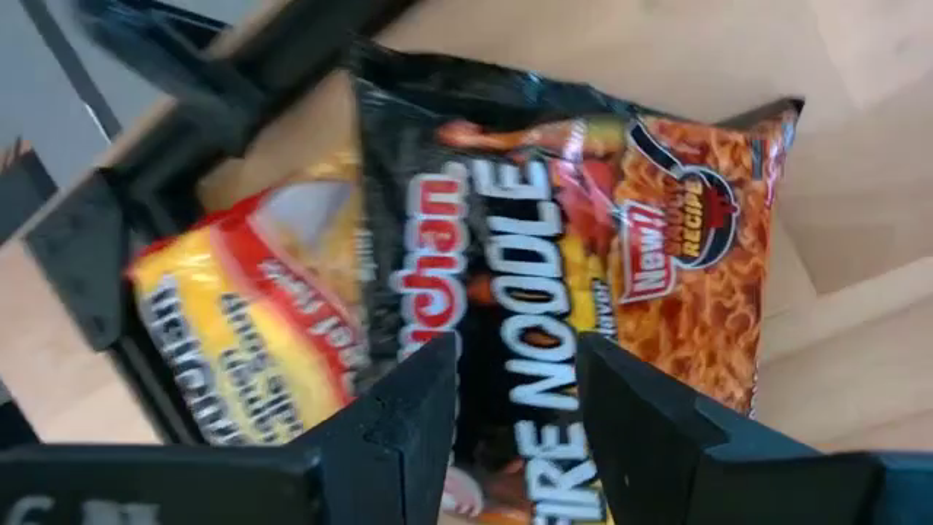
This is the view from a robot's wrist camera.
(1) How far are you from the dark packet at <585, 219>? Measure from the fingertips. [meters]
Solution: 0.035 m
